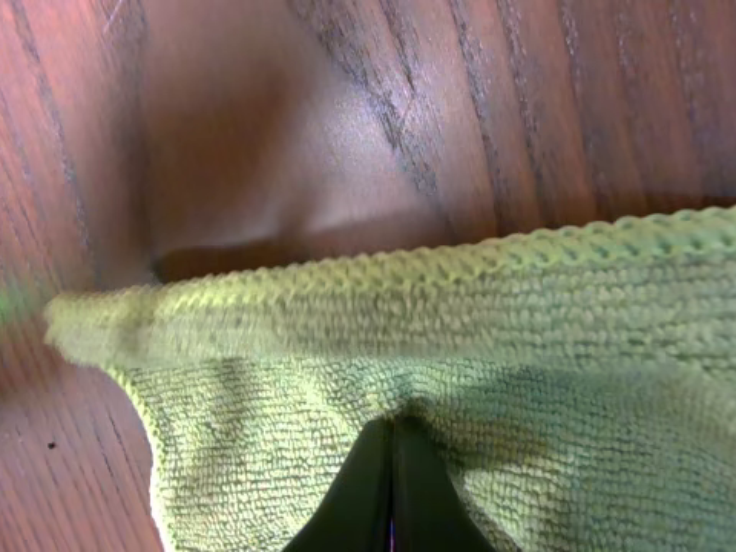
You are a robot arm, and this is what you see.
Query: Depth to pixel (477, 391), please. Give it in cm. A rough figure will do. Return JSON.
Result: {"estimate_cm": 8}
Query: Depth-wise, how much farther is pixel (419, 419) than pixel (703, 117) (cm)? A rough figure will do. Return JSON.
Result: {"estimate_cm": 2}
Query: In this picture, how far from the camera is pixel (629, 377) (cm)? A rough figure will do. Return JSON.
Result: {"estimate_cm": 7}
